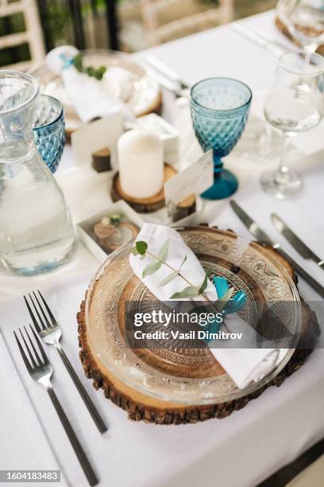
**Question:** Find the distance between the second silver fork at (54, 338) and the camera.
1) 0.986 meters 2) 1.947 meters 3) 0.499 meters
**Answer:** 1) 0.986 meters

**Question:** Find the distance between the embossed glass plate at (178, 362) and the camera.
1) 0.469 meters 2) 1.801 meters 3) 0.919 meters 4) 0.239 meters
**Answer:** 3) 0.919 meters

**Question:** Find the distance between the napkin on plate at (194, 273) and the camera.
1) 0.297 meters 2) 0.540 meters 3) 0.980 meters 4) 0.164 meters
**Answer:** 3) 0.980 meters

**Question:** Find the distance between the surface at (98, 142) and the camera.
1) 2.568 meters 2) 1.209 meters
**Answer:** 2) 1.209 meters

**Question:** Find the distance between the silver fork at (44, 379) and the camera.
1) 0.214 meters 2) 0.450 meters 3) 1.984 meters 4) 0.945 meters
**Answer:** 4) 0.945 meters

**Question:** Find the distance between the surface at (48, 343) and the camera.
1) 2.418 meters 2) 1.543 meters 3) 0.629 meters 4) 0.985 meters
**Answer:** 4) 0.985 meters

